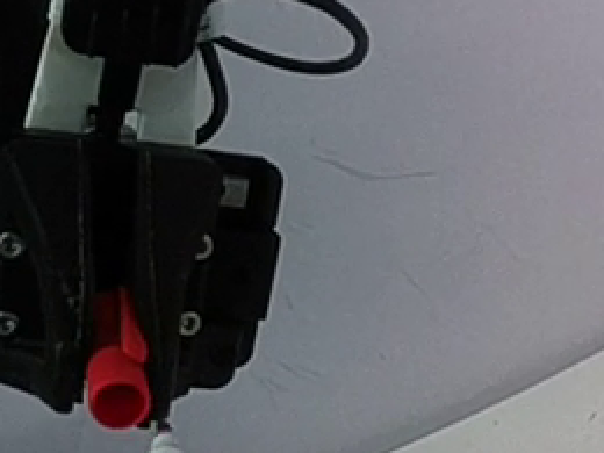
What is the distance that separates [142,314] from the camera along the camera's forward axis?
157 millimetres

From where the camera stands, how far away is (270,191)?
0.232 metres

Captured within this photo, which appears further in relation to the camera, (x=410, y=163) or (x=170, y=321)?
(x=410, y=163)

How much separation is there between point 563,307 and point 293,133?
13.91 inches

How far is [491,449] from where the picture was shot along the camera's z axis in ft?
2.410

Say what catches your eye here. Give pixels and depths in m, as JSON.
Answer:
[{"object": "cap", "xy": [114, 372], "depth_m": 0.137}]

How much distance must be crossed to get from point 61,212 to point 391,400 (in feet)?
2.154

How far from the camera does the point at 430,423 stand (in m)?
0.807

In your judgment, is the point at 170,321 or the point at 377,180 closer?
the point at 170,321

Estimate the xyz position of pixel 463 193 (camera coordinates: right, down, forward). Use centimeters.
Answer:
(15.6, -3.1, 76.5)

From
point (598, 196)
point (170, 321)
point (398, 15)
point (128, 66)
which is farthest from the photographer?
point (598, 196)

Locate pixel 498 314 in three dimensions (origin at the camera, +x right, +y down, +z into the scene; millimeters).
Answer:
(202, 89, 803)

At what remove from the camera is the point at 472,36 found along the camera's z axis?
734 millimetres

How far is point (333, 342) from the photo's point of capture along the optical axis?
0.758 meters

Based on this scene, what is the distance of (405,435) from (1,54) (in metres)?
0.641

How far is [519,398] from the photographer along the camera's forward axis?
798mm

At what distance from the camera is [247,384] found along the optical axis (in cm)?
74.3

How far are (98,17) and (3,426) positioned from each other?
1.936 feet
